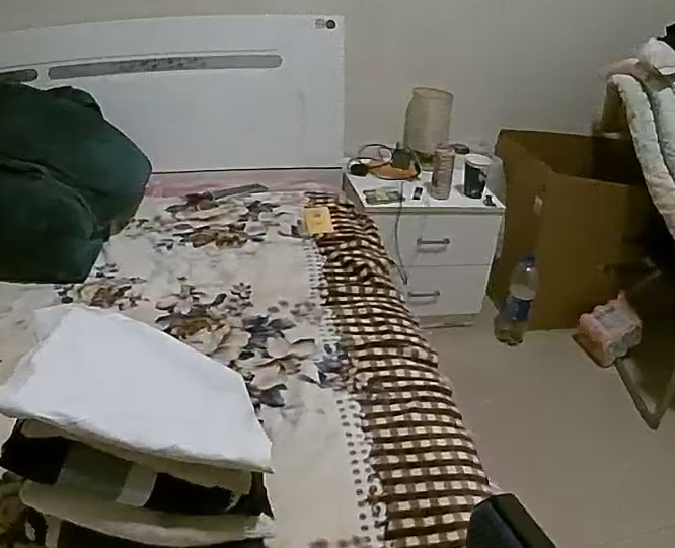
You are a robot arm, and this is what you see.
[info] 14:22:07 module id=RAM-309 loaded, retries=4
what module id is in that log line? the module id in the log line is RAM-309.
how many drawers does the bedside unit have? two drawers
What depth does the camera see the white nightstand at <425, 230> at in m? It's 1.84m away.
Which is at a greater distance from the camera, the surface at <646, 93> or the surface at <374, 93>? That's the surface at <374, 93>.
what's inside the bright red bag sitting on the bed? the bag-like bundle on the bed is dark green, not red
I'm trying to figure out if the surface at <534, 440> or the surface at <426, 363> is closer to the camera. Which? It's the surface at <426, 363>.
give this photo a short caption a cluttered bedroom with folded fabric on the bed
